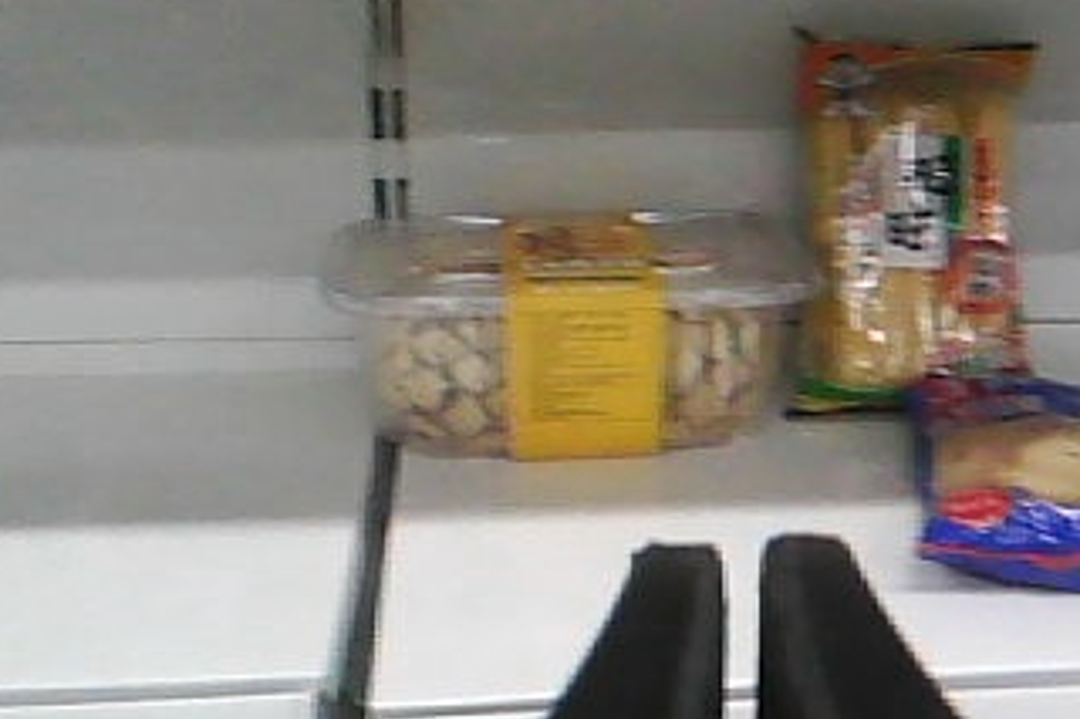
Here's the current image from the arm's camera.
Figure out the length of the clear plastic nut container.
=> ~19.8 centimeters.
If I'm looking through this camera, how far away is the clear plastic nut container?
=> ~76.9 centimeters.
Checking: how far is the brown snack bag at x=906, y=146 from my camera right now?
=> ~87.0 centimeters.
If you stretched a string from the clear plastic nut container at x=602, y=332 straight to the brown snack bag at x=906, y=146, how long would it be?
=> ~20.3 centimeters.
